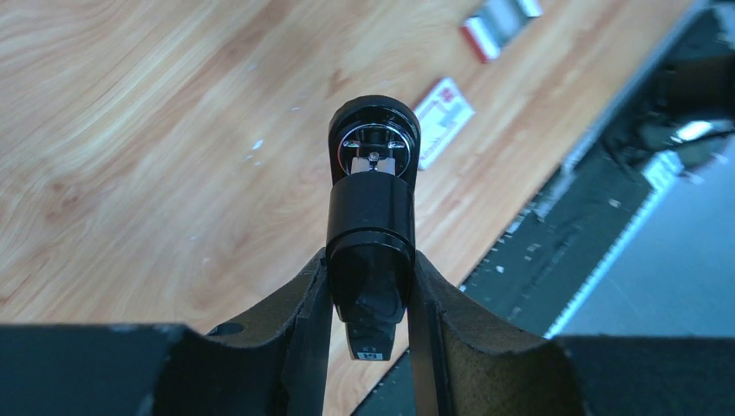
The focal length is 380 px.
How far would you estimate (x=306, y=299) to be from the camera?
93 mm

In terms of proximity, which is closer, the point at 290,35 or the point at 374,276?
the point at 374,276

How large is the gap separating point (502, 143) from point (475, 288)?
13.6 centimetres

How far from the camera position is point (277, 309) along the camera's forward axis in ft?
0.280

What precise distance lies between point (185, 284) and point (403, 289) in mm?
205

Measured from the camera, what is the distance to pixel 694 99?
352mm

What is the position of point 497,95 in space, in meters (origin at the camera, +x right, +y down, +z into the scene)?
(0.109, -0.103, 0.332)

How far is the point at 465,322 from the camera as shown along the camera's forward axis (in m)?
0.080

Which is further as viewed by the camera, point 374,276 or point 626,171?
point 626,171

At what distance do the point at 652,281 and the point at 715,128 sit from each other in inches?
7.25

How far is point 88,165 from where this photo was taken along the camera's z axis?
0.780 feet

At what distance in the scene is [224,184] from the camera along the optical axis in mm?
267

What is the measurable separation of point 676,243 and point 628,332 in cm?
12.0

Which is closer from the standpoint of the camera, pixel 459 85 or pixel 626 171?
pixel 459 85

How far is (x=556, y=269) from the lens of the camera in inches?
14.87

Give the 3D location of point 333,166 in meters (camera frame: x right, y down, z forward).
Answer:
(-0.016, -0.018, 0.151)

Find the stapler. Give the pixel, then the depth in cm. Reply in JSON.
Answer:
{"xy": [373, 185], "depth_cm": 11.8}

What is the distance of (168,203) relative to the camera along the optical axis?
25.6 centimetres
